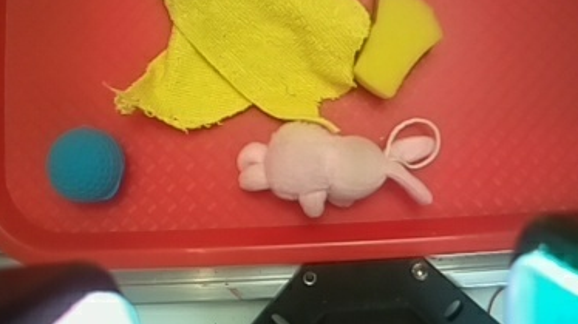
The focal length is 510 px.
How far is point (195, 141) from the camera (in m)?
0.29
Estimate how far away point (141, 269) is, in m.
0.28
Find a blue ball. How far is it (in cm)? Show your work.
Location: (85, 164)
Endpoints: (47, 165), (124, 165)
Apparent span = 124 - 47 = 77 px
True span ≈ 3.9 cm
Distance = focal length · true span / apparent span = 510 · 3.9 / 77 = 25.8 cm
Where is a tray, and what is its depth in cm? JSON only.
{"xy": [557, 90], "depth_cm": 29.2}
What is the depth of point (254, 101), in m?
0.29
